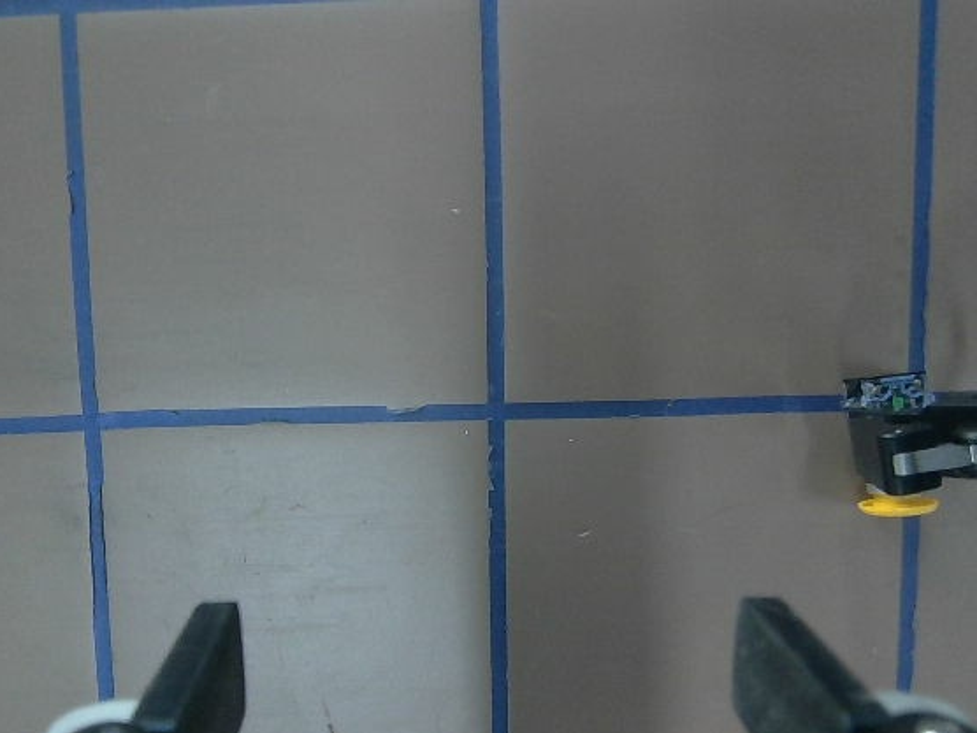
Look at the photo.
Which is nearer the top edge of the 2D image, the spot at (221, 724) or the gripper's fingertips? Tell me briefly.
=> The gripper's fingertips are closer to the top edge than the spot at (221, 724).
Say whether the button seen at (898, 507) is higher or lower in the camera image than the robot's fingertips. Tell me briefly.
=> In the camera image, the button seen at (898, 507) appears higher than the robot's fingertips.
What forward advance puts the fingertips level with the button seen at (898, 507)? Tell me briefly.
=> 11 inches more.
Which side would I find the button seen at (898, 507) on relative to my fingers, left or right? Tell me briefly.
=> That's right.
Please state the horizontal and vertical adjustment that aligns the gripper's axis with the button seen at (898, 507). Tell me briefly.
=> It's 10 inches to the right and 3 inches down.
